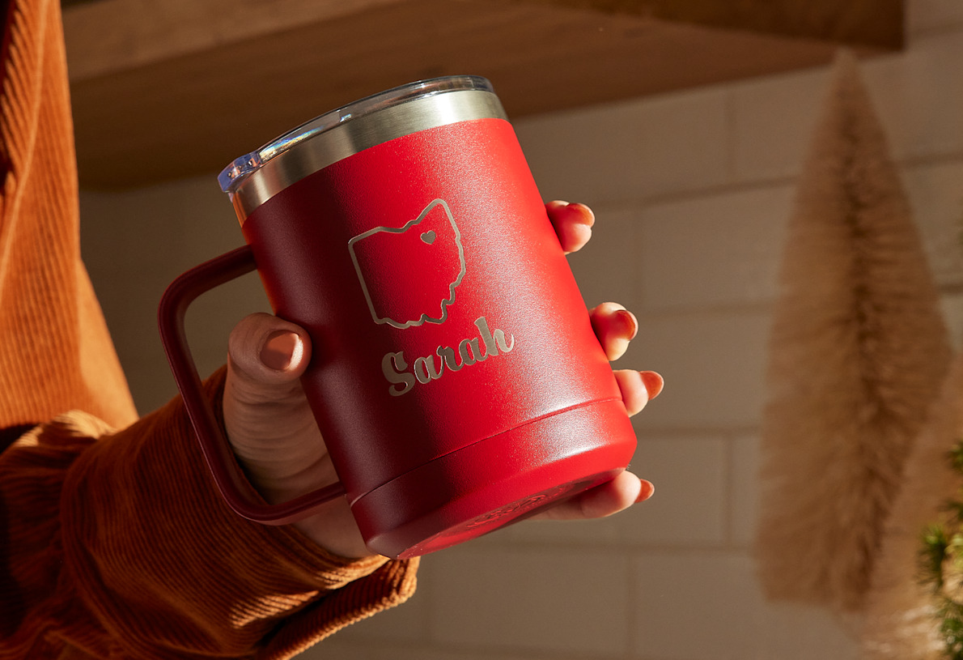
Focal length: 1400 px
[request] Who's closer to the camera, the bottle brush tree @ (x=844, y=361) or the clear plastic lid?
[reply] The clear plastic lid.
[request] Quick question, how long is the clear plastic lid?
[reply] 0.082 m.
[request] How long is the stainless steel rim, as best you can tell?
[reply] 0.080 m.
